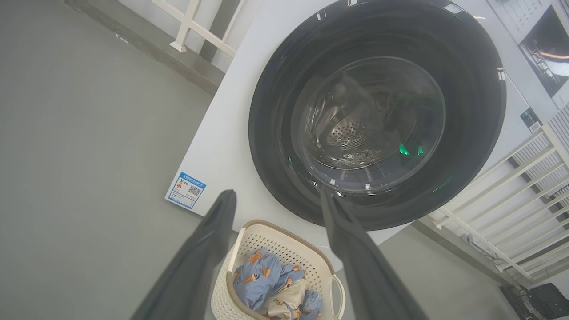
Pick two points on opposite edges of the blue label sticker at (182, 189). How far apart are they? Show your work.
Actual size ~ 6.7 cm
Edge pixels: (174, 185), (198, 197)
Size in the image = sqrt((198 - 174)**2 + (197 - 185)**2) = 27 px
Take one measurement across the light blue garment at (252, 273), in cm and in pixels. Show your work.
Actual size ~ 9.3 cm
Edge pixels: (241, 265), (271, 288)
Size in the image = sqrt((271 - 241)**2 + (288 - 265)**2) = 38 px
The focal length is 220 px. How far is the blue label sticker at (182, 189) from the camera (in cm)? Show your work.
Depth = focal length * actual size / size in the image = 220 * 6.7 / 27 = 54.6 cm
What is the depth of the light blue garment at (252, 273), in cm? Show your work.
Depth = focal length * actual size / size in the image = 220 * 9.3 / 38 = 53.8 cm
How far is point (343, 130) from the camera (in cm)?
50.8
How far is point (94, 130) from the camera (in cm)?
61.9
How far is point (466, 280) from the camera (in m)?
1.591
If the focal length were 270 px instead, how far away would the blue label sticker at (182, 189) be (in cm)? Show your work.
Depth = focal length * actual size / size in the image = 270 * 6.7 / 27 = 67.0 cm
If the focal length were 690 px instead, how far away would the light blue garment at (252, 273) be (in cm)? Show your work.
Depth = focal length * actual size / size in the image = 690 * 9.3 / 38 = 168.9 cm
